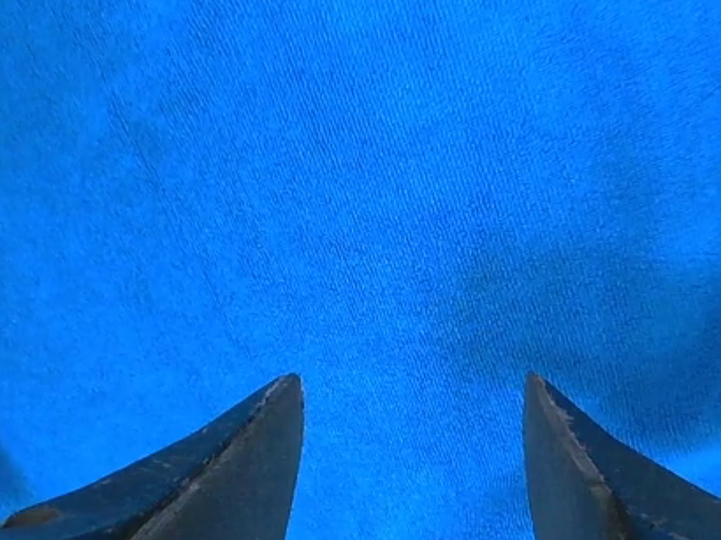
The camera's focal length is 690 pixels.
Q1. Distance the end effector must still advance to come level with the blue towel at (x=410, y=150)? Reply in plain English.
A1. About 54 mm along the axis.

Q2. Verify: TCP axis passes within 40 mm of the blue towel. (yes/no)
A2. yes

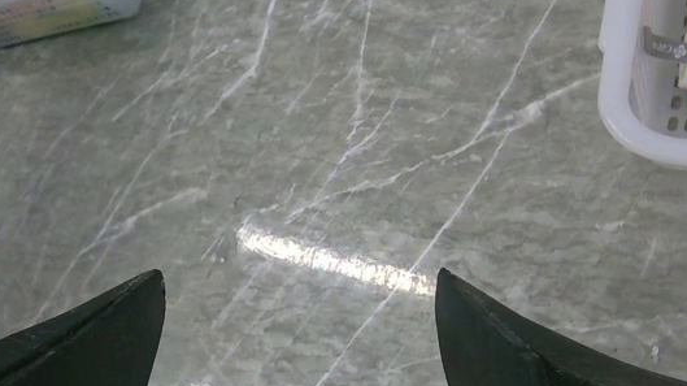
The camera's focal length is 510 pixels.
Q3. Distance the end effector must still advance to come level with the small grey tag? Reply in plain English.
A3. About 202 mm along the axis.

